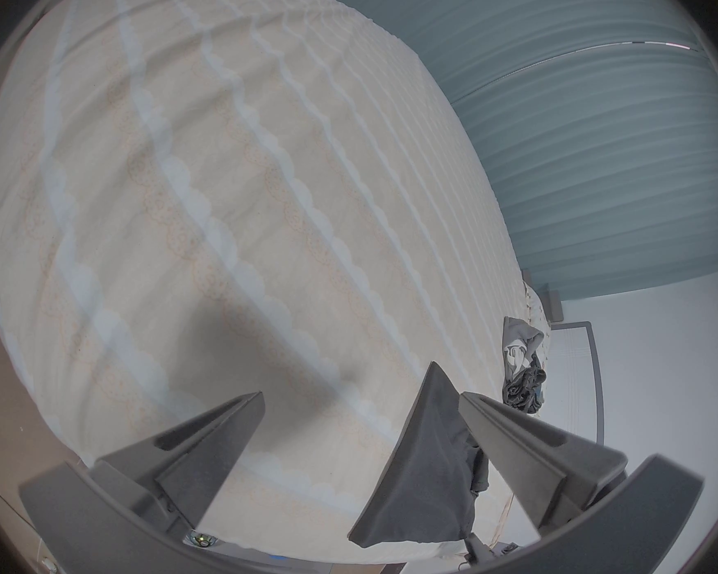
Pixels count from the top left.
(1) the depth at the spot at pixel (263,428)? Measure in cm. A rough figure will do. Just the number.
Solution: 11
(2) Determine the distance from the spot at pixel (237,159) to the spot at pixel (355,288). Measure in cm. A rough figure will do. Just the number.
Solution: 14
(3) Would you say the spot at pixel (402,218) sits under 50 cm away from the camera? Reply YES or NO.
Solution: YES
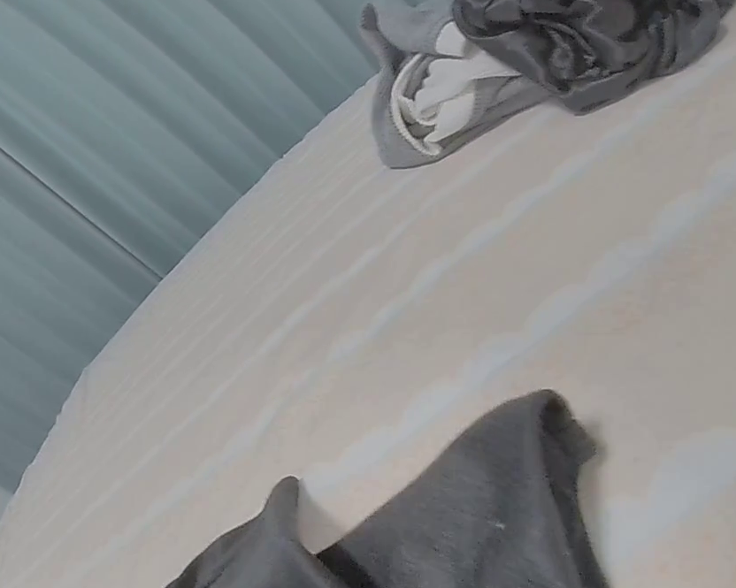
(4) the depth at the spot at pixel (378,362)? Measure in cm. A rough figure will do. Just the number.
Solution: 21
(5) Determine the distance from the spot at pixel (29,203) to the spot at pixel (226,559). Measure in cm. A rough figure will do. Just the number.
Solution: 172
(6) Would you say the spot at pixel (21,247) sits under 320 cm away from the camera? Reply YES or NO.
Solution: YES
